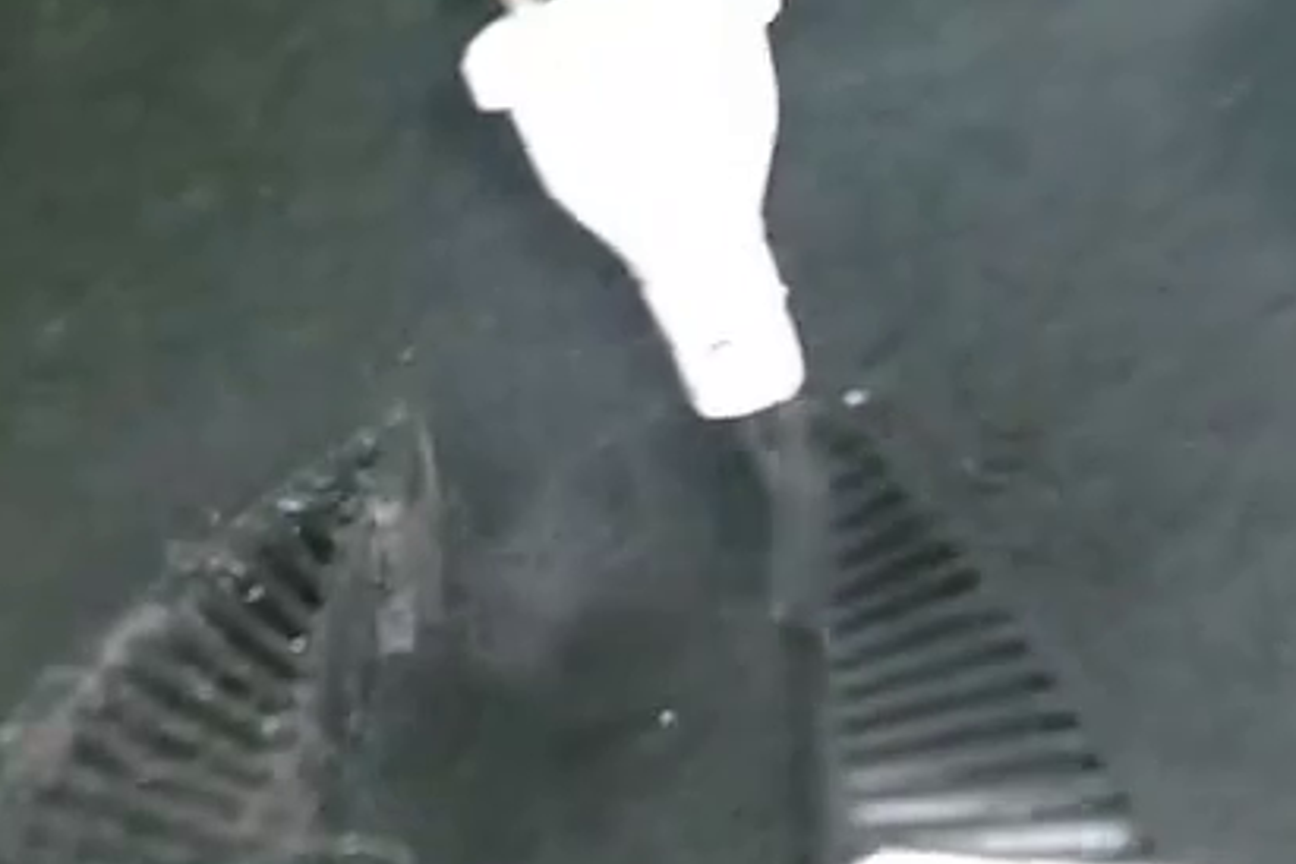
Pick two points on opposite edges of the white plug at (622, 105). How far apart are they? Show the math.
Actual size ~ 2.2 cm
Edge pixels: (501, 113), (778, 96)
Apparent size = sqrt((778 - 501)**2 + (113 - 96)**2) = 278 px
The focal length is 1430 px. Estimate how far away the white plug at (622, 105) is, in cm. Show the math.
Distance = focal length * actual size / apparent size = 1430 * 2.2 / 278 = 11.3 cm
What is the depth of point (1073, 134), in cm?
12.8
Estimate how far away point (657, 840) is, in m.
0.15
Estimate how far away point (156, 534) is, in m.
0.13
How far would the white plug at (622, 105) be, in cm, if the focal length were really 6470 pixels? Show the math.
Distance = focal length * actual size / apparent size = 6470 * 2.2 / 278 = 51.2 cm
